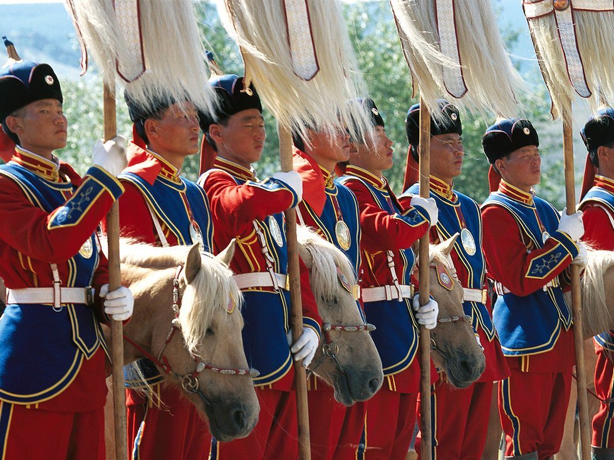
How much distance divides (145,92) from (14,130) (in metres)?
0.55

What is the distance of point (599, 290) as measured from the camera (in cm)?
1116

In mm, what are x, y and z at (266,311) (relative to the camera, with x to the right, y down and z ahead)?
(-185, 376, 8070)

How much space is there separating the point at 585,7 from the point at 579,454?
5124 millimetres

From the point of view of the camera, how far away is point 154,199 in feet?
25.5

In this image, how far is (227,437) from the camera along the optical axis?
6785 mm

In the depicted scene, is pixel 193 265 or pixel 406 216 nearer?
pixel 193 265

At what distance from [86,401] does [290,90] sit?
200 cm

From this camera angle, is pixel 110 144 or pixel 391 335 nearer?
pixel 110 144

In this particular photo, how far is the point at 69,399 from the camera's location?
660 cm

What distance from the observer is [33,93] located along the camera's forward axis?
7.09 meters

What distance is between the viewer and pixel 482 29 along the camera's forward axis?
9.59 m

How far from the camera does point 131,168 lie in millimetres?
7917

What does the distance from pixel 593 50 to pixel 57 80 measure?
463 centimetres

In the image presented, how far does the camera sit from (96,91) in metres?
48.8

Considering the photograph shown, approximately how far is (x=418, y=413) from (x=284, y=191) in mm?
3518

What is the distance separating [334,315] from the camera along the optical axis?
8469mm

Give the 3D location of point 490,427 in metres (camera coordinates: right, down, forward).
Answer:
(1.18, 1.27, 11.34)

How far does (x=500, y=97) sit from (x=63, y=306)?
3.46m

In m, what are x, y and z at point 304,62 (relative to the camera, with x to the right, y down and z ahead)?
(-0.01, -0.76, 8.02)

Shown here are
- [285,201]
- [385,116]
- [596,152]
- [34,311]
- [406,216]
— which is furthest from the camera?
[385,116]

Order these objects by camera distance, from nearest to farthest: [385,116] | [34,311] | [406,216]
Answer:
[34,311] < [406,216] < [385,116]

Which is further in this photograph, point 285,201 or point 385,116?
point 385,116
